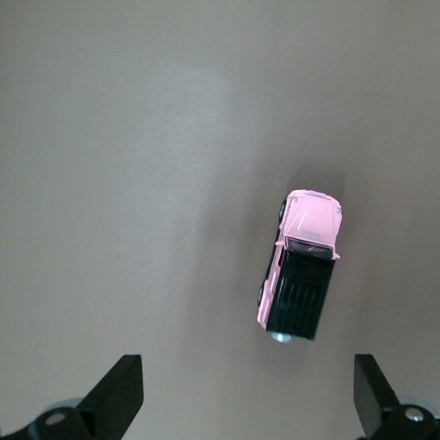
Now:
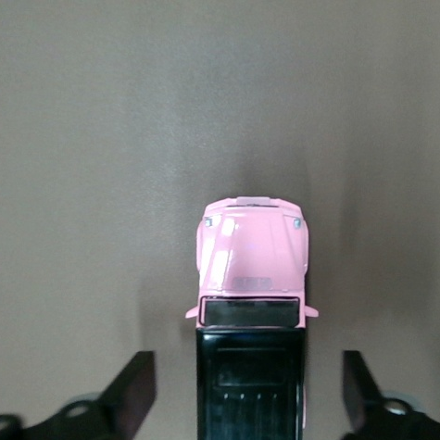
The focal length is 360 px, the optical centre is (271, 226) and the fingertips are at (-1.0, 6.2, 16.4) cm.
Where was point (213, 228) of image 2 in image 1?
[297, 203]
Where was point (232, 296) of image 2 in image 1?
[301, 239]
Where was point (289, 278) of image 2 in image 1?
[329, 237]
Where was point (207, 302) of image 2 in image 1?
[289, 239]
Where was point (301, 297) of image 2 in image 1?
[333, 247]
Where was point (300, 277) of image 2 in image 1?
[334, 237]
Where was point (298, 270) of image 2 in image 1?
[334, 234]
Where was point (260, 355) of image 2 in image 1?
[311, 267]
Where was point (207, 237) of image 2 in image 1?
[292, 207]
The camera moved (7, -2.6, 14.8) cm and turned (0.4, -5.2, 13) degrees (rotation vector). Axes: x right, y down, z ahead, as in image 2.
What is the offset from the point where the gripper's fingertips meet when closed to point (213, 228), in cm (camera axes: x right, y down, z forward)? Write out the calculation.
Same point in image 1: (297, 203)
Lens distortion: small
Corrected for the turn = (297, 203) rotated by (-0.4, 5.2, -13) degrees = (324, 196)
Shift in x = 324 − 213 = 111 px
Pixels from centre = 324 − 271 = 53 px
Depth = (focal length × move right − pixels from centre × move ahead) / shift = (360 × 7 − 53 × 14.8) / 111 = (2520 − 784.4) / 111 = 1735.6 / 111 = 15.6 cm
Right of the camera = (x − centre x) × depth / focal length = (213 − 271) × 15.6 / 360 = -2.5 cm
Down from the camera = (y − centre y) × depth / focal length = (228 − 226) × 15.6 / 360 = 0.1 cm
Offset = (right, down, depth) − fingertips = (-2.5, 0.1, 15.6) − (-1.0, 6.2, 16.4) = (-1.5, -6.1, -0.8) cm
Is that point where the fingertips would close? no
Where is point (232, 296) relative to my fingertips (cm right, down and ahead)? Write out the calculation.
Same point in image 1: (301, 239)
Lens distortion: small
Corrected for the turn = (301, 239) rotated by (-0.4, 5.2, -13) degrees = (336, 231)
Shift in x = 336 − 232 = 104 px
Pixels from centre = 336 − 271 = 65 px
Depth = (focal length × move right − pixels from centre × move ahead) / shift = (360 × 7 − 65 × 14.8) / 104 = (2520 − 962) / 104 = 1558 / 104 = 15.0 cm
Right of the camera = (x − centre x) × depth / focal length = (232 − 271) × 15.0 / 360 = -1.6 cm
Down from the camera = (y − centre y) × depth / focal length = (296 − 226) × 15.0 / 360 = 2.9 cm
Offset = (right, down, depth) − fingertips = (-1.6, 2.9, 15.0) − (-1.0, 6.2, 16.4) = (-0.6, -3.3, -1.4) cm
Is that point where the fingertips would close? no
